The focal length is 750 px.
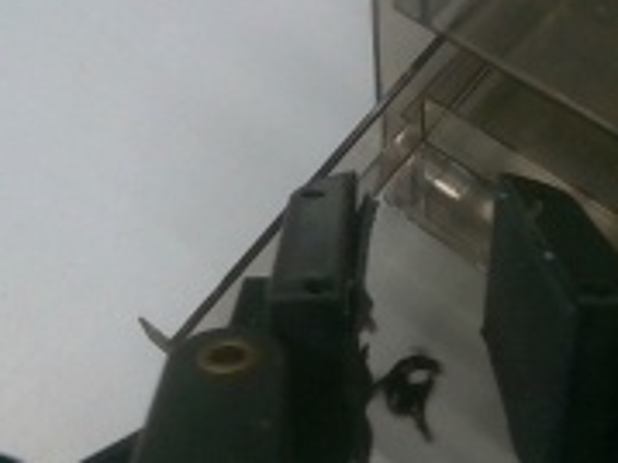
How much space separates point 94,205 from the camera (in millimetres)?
202

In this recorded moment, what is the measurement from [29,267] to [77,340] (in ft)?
0.083

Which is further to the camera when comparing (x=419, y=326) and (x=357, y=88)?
(x=357, y=88)

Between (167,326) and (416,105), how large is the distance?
0.281 feet

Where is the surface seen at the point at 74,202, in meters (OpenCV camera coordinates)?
(-0.062, -0.008, 0.203)

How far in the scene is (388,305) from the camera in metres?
0.181

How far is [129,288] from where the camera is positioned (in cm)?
19.1

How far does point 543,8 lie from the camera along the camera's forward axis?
105 mm

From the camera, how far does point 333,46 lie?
0.711 feet

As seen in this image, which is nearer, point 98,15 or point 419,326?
point 419,326

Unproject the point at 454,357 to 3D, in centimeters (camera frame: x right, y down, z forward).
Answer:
(3.4, 2.9, 17.4)

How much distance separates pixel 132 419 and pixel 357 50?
0.117m

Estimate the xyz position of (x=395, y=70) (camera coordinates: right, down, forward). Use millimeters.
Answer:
(16, -30, 139)

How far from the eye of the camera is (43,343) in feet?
0.614

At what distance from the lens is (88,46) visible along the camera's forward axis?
22.6 centimetres

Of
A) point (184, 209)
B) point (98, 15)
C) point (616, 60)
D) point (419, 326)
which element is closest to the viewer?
point (616, 60)

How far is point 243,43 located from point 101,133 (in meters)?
0.048

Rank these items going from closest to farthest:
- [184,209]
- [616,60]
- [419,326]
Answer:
1. [616,60]
2. [419,326]
3. [184,209]

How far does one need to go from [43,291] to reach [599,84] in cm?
14.3

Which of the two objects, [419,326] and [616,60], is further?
[419,326]

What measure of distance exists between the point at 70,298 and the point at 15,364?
20 millimetres

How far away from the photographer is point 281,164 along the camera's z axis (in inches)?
7.93

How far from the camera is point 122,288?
0.626 ft
